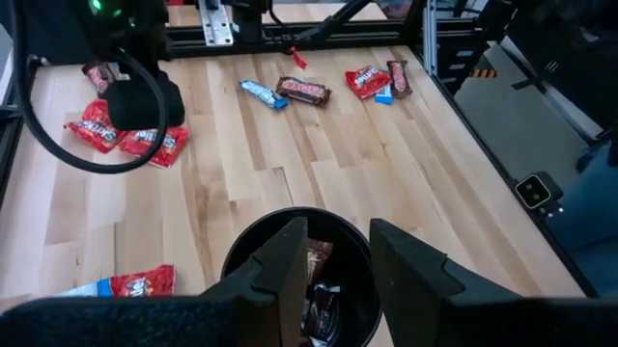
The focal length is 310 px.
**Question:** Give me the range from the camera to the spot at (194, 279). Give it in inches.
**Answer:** approx. 14.7 inches

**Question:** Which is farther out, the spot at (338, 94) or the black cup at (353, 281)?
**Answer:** the spot at (338, 94)

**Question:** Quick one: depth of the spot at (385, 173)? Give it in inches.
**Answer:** approx. 19.8 inches

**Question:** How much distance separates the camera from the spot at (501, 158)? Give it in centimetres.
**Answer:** approx. 176.9 centimetres

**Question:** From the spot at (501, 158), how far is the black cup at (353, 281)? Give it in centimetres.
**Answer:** approx. 177.2 centimetres

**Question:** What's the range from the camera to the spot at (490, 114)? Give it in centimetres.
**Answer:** approx. 197.8 centimetres

